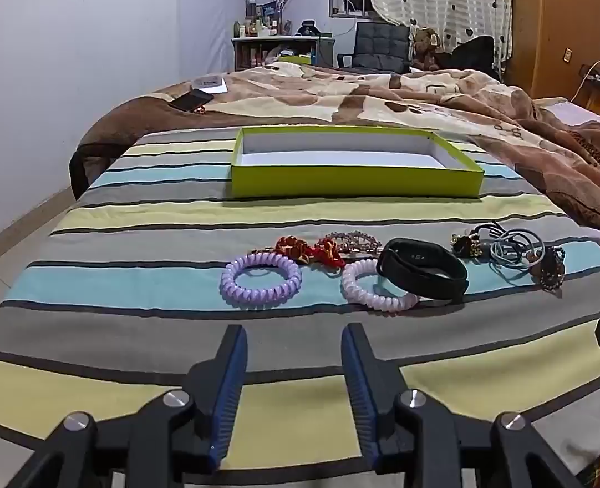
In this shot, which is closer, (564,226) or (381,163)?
(564,226)

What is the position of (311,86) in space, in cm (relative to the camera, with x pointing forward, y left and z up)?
(117.5, -4.6, 58.3)

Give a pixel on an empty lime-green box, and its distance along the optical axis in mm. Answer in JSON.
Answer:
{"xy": [356, 184], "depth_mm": 337}

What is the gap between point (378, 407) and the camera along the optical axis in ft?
0.244

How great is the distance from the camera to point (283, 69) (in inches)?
60.41

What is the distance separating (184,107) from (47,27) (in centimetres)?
95.5

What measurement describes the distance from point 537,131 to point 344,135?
0.995 m

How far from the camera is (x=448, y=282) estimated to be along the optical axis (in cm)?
20.6

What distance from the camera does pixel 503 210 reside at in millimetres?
333

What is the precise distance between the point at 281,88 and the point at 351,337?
47.90 inches

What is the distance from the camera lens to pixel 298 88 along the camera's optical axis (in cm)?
116.2

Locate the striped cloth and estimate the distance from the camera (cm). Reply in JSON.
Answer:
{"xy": [142, 342], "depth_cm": 18.1}

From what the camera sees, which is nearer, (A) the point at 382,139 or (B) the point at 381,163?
(B) the point at 381,163

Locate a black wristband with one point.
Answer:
(422, 268)

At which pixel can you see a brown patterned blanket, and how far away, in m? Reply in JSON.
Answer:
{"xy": [492, 114], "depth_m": 1.045}

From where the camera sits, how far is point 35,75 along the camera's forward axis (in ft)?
3.306

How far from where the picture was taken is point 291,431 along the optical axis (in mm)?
140

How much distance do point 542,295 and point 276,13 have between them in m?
3.087

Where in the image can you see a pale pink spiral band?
(372, 289)

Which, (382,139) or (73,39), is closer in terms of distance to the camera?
(382,139)

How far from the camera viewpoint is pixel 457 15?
205.8 cm

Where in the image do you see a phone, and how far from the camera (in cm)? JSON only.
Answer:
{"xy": [191, 101], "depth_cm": 93.6}

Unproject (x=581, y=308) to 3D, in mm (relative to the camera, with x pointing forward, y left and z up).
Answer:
(202, -227, -51)
